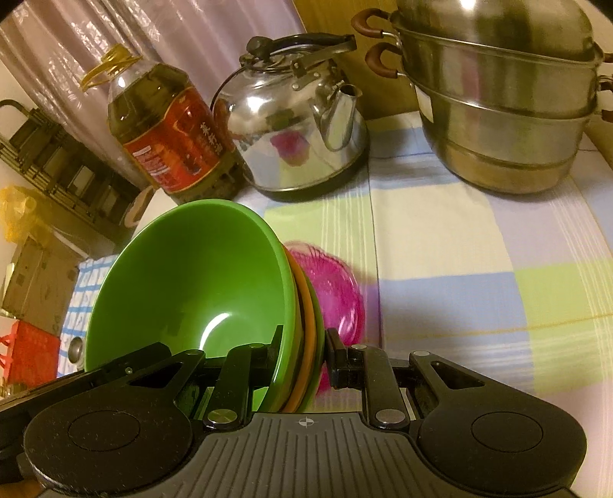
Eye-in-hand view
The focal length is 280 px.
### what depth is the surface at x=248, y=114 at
Its depth is about 35.1 centimeters.

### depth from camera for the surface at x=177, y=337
Its depth is about 17.7 centimeters.

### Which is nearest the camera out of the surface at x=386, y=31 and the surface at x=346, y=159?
Going with the surface at x=386, y=31.

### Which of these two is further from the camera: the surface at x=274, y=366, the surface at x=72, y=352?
The surface at x=72, y=352 is more distant.

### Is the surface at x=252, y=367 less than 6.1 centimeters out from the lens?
Nope

